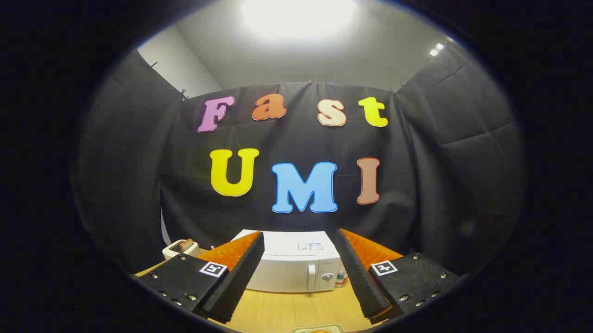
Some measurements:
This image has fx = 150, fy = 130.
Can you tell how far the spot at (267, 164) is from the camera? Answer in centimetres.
78 cm
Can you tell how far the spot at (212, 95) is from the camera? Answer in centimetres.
87 cm
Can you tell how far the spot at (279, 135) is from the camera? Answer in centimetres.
81 cm
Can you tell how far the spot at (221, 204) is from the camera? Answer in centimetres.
75 cm
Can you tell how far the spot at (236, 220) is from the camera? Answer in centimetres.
74 cm
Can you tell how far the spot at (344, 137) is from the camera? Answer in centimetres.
81 cm
